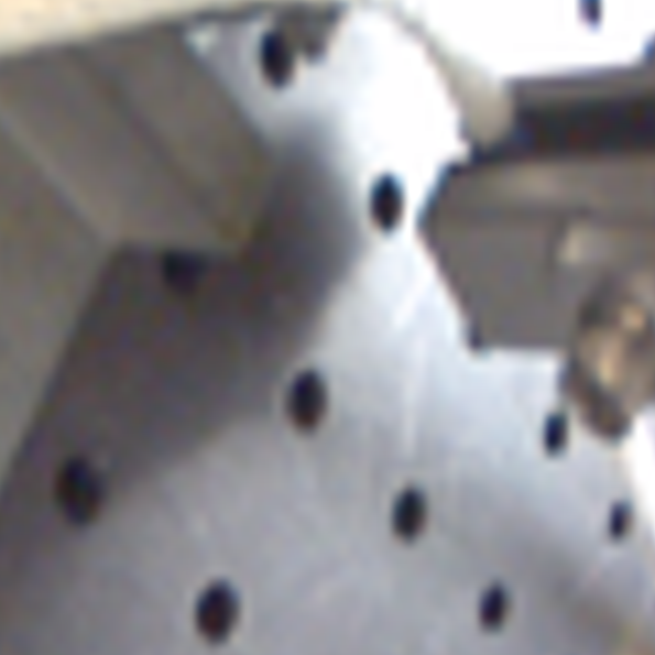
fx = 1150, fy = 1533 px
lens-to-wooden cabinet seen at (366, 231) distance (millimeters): Not found
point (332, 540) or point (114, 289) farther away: point (332, 540)
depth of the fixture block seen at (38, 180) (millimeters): 121
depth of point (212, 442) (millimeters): 143
